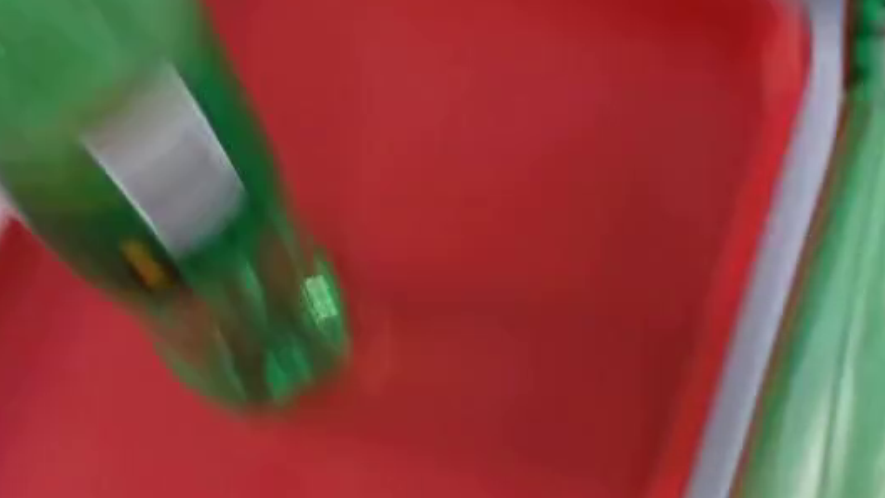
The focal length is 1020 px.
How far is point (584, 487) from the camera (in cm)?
32.9
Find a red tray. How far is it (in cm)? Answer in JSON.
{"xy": [530, 136], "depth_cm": 36.9}
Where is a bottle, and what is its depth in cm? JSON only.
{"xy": [103, 111], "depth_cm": 18.9}
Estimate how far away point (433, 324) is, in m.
0.350
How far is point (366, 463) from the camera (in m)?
0.337
